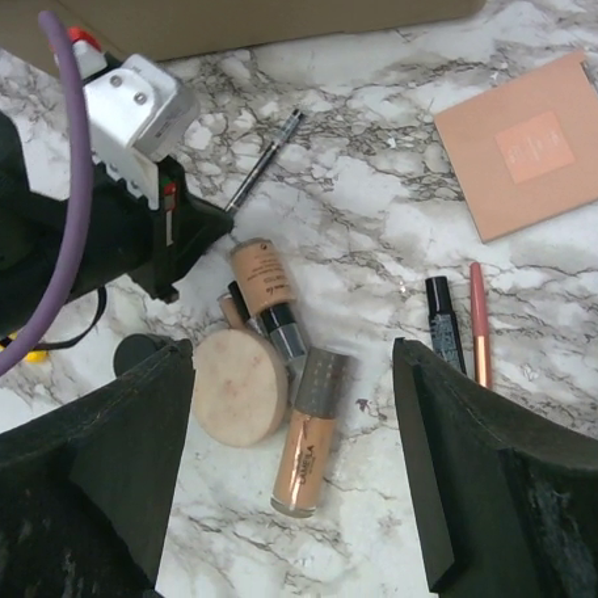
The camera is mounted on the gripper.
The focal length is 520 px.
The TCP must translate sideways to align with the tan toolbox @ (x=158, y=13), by 11.3 cm left.
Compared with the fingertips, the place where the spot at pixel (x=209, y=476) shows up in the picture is lower.
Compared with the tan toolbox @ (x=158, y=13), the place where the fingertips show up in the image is lower.
